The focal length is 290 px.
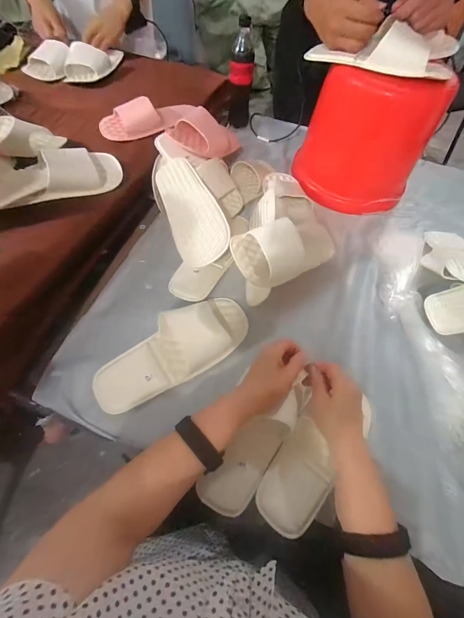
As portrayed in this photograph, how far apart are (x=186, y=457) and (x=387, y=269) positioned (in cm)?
53.2

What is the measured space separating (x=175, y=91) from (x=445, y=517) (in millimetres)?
1004

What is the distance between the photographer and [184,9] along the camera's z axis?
1383 mm

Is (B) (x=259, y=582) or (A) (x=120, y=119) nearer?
(B) (x=259, y=582)

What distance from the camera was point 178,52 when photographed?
1.484 m

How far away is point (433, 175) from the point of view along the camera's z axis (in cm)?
83.6

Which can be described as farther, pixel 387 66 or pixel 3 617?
pixel 387 66

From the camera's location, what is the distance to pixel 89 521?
0.906ft

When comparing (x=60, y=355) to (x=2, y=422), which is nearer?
(x=60, y=355)

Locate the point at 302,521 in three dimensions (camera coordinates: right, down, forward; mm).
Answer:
(90, 271, 366)

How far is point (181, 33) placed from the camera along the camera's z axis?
56.66 inches

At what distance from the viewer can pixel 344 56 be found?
55.5cm

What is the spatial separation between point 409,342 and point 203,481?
41.6 centimetres

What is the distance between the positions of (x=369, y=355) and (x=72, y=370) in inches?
19.87

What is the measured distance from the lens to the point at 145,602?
0.235 metres

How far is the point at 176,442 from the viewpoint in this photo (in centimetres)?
34.0

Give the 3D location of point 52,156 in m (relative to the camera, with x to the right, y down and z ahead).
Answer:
(-0.296, -0.251, 0.472)

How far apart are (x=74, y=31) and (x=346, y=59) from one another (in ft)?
2.754

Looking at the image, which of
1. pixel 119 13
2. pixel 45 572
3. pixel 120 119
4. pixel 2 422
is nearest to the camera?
pixel 45 572

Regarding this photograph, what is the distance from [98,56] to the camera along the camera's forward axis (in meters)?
0.723

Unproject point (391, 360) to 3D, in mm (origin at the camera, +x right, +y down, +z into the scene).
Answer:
(278, 89, 498)

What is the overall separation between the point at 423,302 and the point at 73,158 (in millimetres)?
670

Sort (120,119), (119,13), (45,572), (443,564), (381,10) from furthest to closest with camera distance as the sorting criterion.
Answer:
(119,13) > (120,119) > (381,10) > (443,564) > (45,572)
